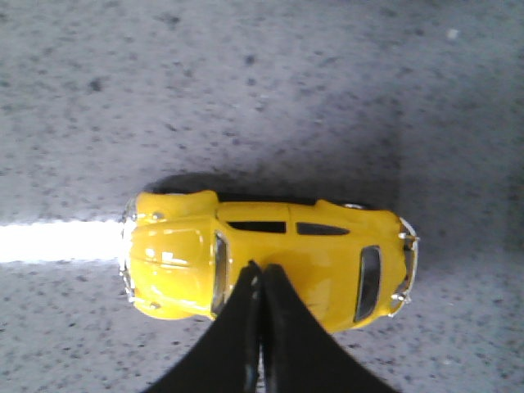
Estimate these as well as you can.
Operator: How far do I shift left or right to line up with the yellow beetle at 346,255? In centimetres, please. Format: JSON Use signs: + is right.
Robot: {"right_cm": 2.6}
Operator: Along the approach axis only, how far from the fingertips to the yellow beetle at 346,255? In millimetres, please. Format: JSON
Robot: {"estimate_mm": 16}
